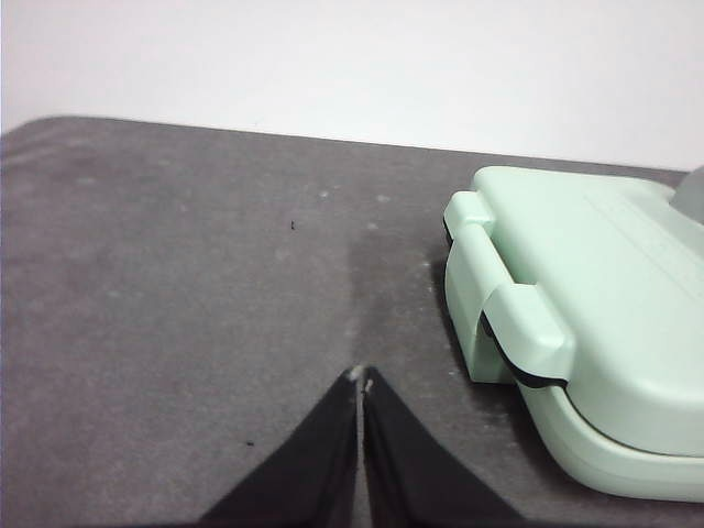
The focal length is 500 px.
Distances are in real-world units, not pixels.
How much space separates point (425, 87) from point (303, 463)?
26.04 inches

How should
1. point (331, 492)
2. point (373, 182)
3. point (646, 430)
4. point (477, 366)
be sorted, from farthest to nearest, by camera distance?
point (373, 182), point (477, 366), point (646, 430), point (331, 492)

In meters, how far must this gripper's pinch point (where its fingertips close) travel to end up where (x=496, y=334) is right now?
0.146

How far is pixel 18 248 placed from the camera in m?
0.378

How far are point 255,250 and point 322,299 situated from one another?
87 millimetres

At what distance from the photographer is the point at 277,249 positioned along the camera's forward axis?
421 mm

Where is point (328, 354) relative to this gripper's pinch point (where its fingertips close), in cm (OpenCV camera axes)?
(-2.1, 2.8, 19.4)

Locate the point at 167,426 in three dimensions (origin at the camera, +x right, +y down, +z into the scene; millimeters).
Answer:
(-99, 83, 258)

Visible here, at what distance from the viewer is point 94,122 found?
0.649 meters

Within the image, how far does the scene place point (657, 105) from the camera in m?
0.706

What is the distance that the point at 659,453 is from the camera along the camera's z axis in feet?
0.683

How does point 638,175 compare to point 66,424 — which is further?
point 638,175

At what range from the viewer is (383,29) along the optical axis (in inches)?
24.98

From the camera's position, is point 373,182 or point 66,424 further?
point 373,182

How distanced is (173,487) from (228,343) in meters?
0.100

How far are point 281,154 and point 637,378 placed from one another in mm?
505

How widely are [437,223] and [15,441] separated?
37.7cm

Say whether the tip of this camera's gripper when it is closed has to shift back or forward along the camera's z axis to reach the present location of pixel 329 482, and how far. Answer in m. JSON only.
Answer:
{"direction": "back", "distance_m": 0.044}

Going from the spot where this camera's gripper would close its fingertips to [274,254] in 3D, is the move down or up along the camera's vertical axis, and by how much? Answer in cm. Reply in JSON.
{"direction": "up", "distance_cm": 3.8}

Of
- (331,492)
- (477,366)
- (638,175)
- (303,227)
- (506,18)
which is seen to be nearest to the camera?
(331,492)

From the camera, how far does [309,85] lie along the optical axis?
2.183 ft

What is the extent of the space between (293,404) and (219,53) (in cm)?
51.9

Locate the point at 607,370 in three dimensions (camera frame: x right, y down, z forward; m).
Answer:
(0.101, 0.043, 0.206)

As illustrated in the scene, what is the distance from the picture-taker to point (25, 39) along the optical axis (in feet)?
2.016

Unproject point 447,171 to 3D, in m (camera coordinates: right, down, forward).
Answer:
(0.111, -0.120, 0.640)

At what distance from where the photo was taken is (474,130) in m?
0.711

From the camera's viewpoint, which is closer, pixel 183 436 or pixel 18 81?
pixel 183 436
